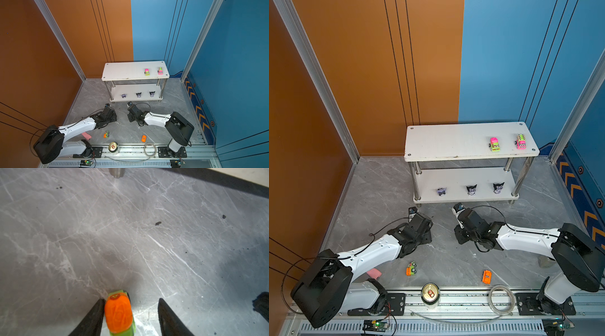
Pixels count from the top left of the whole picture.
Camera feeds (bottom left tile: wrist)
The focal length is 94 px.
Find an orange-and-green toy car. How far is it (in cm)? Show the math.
Location: (118, 313)
Edge pixels: (105, 317), (132, 311)
Apparent size = √((132 - 105)² + (317 - 311)²) = 28 px
True size ≈ 2.4 cm
Depth = focal length × true size / apparent size = 94 × 2.4 / 28 = 8.1 cm
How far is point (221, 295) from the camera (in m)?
0.156
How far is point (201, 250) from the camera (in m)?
0.155
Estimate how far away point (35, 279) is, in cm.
10.5
